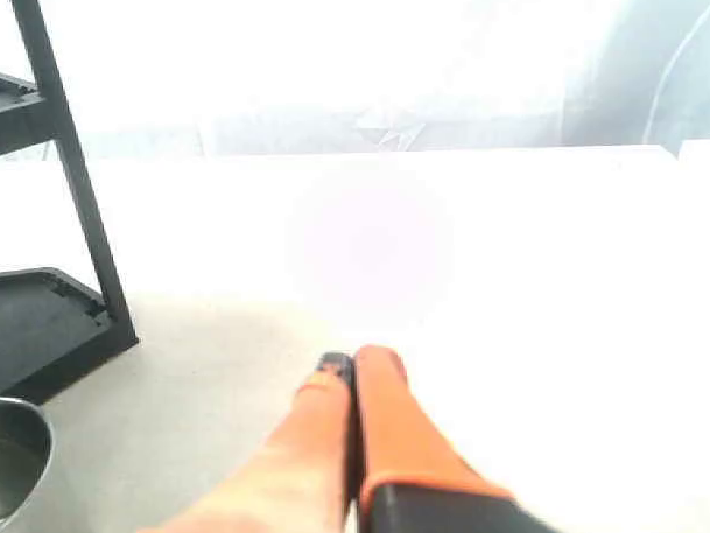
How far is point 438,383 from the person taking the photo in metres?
0.379

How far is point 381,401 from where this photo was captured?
93 mm

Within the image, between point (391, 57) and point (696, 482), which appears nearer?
point (696, 482)

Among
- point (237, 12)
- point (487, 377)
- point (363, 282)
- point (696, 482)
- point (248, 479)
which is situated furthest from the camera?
point (237, 12)

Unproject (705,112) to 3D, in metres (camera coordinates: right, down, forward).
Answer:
(0.446, -0.196, 0.726)

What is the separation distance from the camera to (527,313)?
0.434 meters

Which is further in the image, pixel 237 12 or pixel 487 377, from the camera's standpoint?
pixel 237 12

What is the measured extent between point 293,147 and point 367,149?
0.098 metres

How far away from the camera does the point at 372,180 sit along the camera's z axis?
62.8cm

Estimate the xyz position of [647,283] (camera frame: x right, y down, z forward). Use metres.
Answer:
(0.232, 0.014, 0.458)

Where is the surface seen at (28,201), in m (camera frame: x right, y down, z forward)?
(-0.346, -0.070, 0.614)

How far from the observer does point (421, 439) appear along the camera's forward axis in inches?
3.28

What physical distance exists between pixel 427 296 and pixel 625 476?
0.185 metres

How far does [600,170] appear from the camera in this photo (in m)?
0.627

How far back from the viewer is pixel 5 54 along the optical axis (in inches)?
26.70

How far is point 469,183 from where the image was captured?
0.615 meters

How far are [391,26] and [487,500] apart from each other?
0.662 metres

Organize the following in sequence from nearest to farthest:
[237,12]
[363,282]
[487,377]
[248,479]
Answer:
1. [248,479]
2. [487,377]
3. [363,282]
4. [237,12]

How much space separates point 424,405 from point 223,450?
0.406ft

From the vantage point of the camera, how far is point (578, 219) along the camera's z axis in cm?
54.3

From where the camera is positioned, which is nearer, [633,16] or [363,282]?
[363,282]

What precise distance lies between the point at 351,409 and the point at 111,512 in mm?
273

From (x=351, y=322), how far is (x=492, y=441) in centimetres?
13.7
